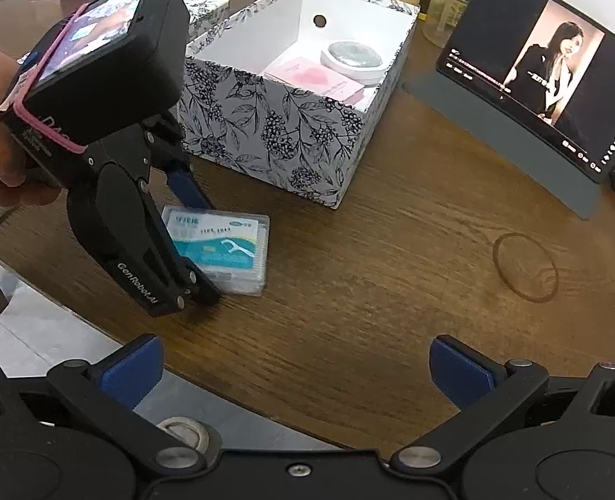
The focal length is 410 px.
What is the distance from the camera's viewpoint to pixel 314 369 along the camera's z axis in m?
0.262

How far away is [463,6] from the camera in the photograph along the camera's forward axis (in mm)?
549

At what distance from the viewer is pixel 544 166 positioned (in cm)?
43.9

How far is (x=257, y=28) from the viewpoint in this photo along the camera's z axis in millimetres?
386

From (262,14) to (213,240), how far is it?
0.260 meters

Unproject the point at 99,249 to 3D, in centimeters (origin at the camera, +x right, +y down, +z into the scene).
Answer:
(-8.7, 0.0, 15.9)

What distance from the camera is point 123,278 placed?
0.173 metres

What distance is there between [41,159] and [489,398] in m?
0.162

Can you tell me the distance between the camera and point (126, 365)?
9.8cm

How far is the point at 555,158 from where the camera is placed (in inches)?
17.88

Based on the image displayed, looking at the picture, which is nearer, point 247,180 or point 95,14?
point 95,14

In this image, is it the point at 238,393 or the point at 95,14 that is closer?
the point at 95,14

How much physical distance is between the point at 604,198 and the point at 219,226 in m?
0.470

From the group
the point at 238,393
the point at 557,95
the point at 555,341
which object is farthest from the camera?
the point at 557,95

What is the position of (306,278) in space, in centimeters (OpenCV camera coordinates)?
(-0.1, 2.0, 30.0)

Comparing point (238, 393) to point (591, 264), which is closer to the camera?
point (238, 393)

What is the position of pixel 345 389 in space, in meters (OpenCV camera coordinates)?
(0.025, 0.090, 0.257)

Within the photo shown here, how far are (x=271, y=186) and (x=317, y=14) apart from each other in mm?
283

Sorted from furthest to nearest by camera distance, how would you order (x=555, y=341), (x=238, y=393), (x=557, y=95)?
(x=557, y=95) > (x=555, y=341) > (x=238, y=393)

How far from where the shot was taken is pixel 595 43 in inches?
15.23

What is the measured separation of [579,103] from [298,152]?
396 mm

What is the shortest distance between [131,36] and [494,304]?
1.019 feet

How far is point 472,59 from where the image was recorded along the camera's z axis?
0.492 m
